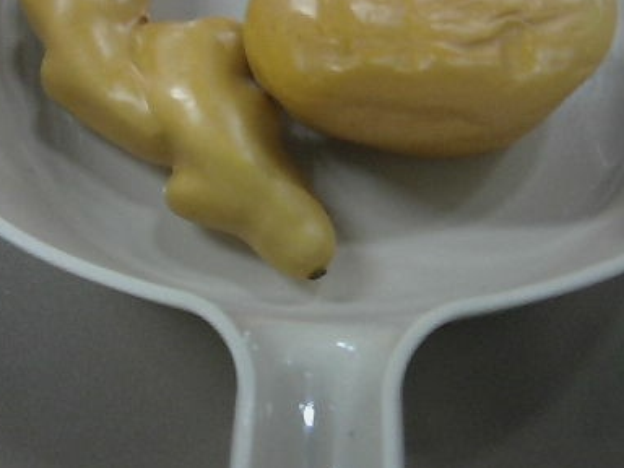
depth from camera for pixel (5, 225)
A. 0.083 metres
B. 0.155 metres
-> B. 0.155 metres
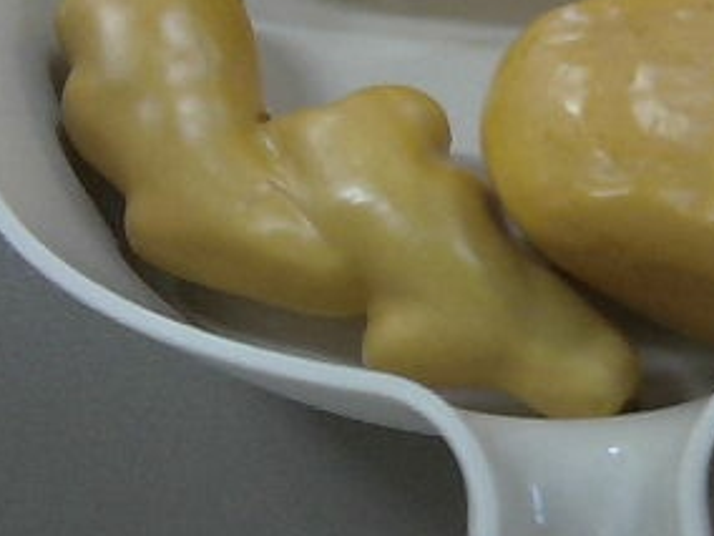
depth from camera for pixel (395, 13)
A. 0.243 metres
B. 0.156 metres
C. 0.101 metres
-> A. 0.243 metres
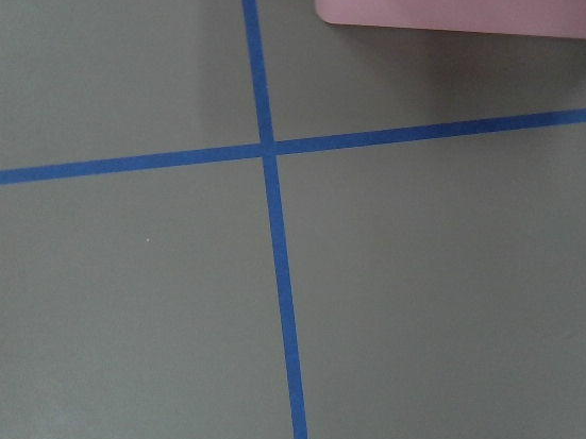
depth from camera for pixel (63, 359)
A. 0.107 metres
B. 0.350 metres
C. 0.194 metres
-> B. 0.350 metres
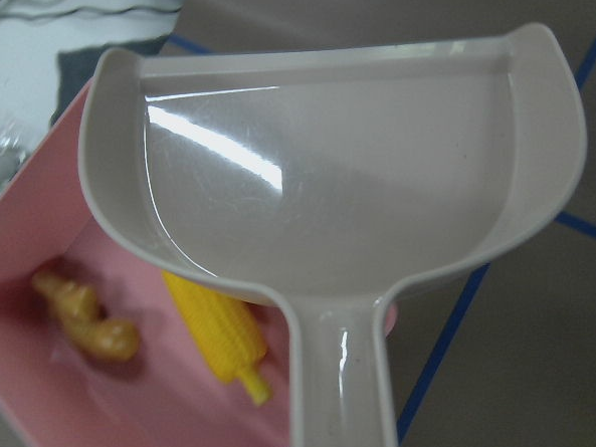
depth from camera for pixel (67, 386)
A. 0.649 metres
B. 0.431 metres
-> B. 0.431 metres
